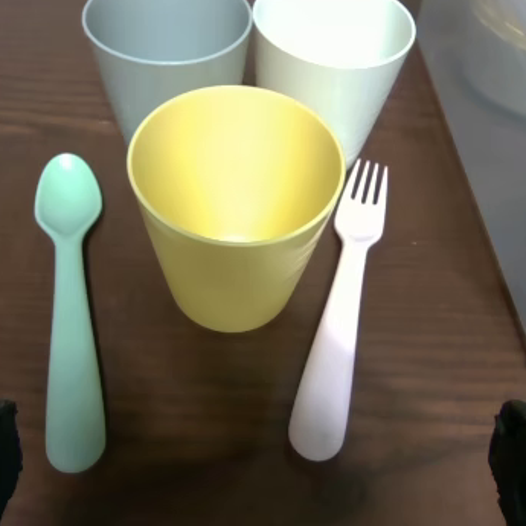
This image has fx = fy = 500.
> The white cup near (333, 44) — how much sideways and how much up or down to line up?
right: 1.8 inches, up: 2.2 inches
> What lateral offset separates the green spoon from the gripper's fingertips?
left: 3.1 inches
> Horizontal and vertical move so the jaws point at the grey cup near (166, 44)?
left: 1.7 inches, up: 2.2 inches
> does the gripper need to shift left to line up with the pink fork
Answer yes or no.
no
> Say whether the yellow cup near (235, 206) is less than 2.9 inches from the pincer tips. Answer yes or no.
no
